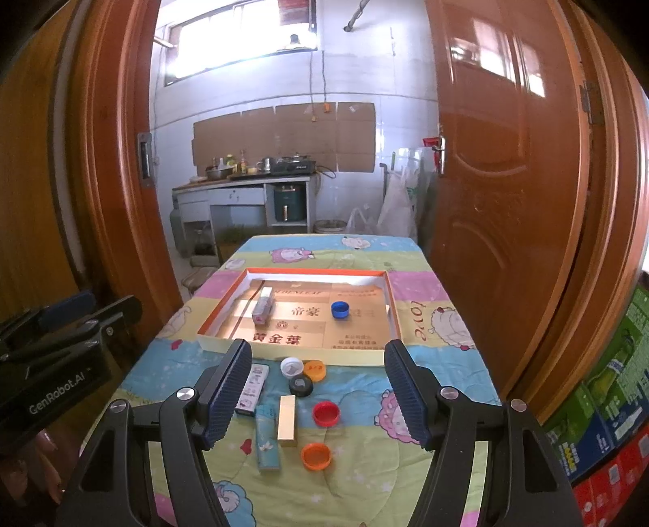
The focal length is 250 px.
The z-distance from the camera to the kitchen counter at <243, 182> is 170.8 cm.
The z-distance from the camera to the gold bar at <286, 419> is 23.7 cm.
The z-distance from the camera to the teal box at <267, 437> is 22.3 cm.
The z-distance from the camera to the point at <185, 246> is 215.8 cm.
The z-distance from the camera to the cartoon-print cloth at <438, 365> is 31.3 cm.
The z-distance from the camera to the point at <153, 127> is 199.4 cm.
